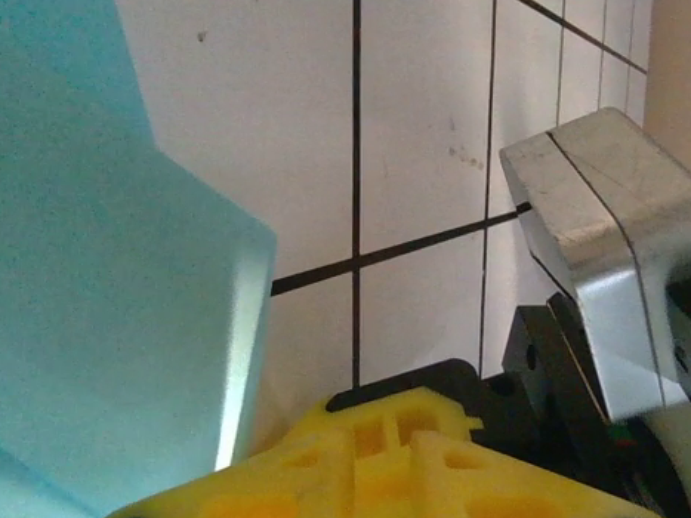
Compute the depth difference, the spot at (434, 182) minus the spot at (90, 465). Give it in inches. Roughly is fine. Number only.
4

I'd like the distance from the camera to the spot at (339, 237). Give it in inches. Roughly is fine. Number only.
7

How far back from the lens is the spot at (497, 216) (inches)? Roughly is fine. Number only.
10

